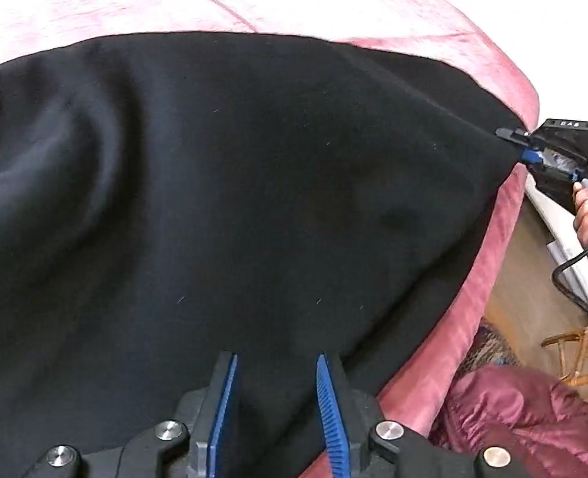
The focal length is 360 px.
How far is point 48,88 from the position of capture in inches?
6.27

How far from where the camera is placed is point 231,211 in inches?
6.62

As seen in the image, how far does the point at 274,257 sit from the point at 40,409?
0.126 m

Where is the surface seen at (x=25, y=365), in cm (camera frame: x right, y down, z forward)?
(-11.0, 5.0, 11.3)

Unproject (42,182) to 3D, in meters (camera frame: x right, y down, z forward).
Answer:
(-0.110, -0.027, 0.132)

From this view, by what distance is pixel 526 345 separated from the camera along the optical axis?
1181 millimetres

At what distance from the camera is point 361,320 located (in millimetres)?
178

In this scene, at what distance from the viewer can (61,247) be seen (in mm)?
134

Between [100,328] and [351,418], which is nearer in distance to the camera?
[351,418]

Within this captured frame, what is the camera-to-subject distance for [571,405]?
0.250 meters

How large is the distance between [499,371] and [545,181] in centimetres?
20.1

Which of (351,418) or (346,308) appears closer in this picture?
(351,418)

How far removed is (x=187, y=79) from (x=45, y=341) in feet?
0.505

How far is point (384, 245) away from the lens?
0.672 feet

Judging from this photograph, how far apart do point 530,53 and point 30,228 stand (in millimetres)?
1757

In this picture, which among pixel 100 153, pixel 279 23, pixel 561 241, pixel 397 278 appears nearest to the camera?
pixel 100 153

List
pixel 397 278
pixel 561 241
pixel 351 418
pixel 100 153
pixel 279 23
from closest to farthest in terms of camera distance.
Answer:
pixel 351 418, pixel 100 153, pixel 397 278, pixel 279 23, pixel 561 241

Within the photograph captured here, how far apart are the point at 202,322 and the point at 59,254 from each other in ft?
0.230

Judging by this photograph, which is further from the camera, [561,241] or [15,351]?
[561,241]

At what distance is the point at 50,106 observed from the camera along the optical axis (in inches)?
6.15

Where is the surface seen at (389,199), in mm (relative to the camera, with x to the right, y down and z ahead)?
(59, -25, 218)

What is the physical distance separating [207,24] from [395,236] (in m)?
0.233

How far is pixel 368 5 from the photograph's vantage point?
48.9 centimetres
